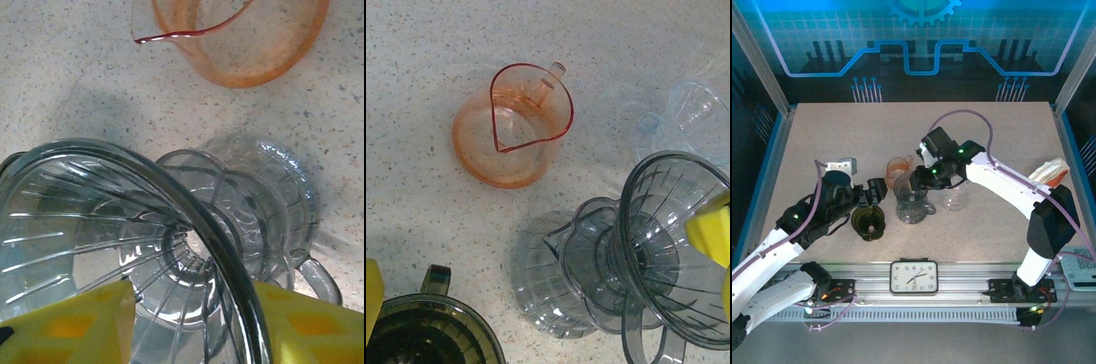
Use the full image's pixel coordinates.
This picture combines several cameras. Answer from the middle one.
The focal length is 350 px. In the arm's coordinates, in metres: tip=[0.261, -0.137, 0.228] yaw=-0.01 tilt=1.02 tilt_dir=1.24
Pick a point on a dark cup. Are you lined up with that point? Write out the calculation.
Dark cup: at (432, 331)
Going straight down, the gripper lands at: (447, 304)
Error right in the image ~ -0.002 m
Error up in the image ~ -0.015 m
Image right, in the arm's axes = (cos(yaw), sin(yaw)) = (cos(-0.01), sin(-0.01)) = (1.000, -0.010)
Image up, in the arm's axes = (-sin(yaw), cos(yaw)) = (0.010, 1.000)
Move = error right * image right + error up * image up = -0.002 * (1.000, -0.010) + (-0.015) * (0.010, 1.000) = (-0.002, -0.015) m
New position = tip + move = (0.261, -0.137) + (-0.002, -0.015) = (0.259, -0.152) m
Length of the move = sqrt((-0.002)**2 + (-0.015)**2) = 0.015 m
Lined up (within 0.02 m)? 0.015 < 0.02, so yes
